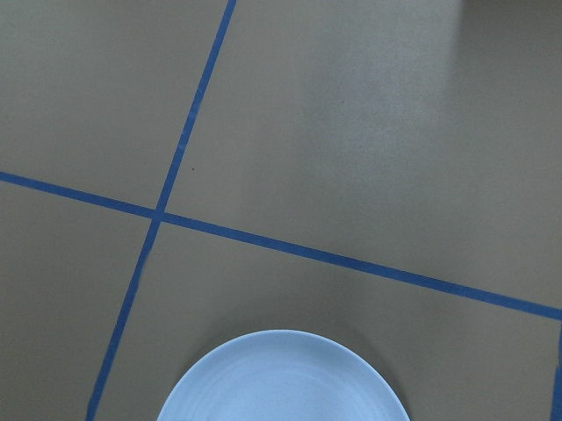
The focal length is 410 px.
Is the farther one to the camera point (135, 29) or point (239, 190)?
point (135, 29)

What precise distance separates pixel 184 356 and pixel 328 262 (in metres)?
0.166

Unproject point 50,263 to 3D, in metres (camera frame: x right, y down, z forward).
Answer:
(-0.243, 0.057, 0.426)

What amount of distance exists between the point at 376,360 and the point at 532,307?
0.500 ft

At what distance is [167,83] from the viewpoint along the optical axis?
1.519 feet

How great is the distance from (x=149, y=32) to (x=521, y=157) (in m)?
0.434

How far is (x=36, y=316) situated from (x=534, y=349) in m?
0.482

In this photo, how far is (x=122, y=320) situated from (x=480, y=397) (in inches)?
13.55

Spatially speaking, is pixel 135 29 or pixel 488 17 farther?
pixel 135 29

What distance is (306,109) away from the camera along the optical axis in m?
0.440

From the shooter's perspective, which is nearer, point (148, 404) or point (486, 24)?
point (148, 404)

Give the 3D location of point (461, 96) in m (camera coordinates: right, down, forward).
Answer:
(0.189, -0.119, 0.427)

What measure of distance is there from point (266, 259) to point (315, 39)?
0.254m

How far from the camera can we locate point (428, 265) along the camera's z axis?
0.391 m

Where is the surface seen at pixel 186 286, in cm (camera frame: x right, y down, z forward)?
(-9.6, 7.8, 40.8)

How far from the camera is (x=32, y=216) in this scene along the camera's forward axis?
44.0 cm

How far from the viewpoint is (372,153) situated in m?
0.421

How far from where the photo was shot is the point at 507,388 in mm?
360

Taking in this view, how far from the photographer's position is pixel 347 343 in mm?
382

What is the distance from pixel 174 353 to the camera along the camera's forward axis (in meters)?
0.393

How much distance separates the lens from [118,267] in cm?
41.8

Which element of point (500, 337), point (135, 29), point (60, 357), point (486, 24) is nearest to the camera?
point (500, 337)

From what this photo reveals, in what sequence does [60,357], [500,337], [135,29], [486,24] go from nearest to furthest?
[500,337] < [60,357] < [486,24] < [135,29]
